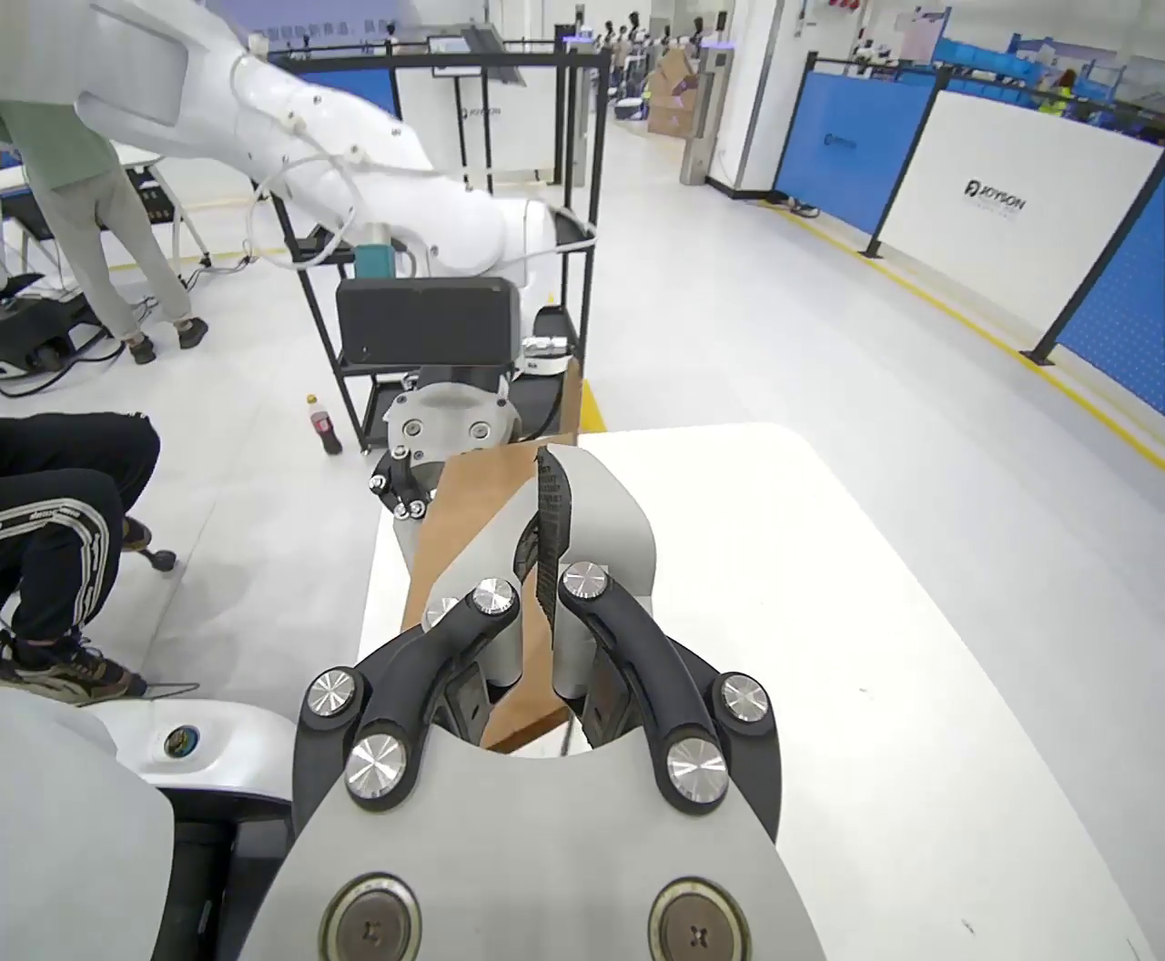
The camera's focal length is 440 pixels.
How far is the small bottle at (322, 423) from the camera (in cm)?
151.6
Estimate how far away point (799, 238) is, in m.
3.15
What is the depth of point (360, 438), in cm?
156.6
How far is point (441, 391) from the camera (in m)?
0.25
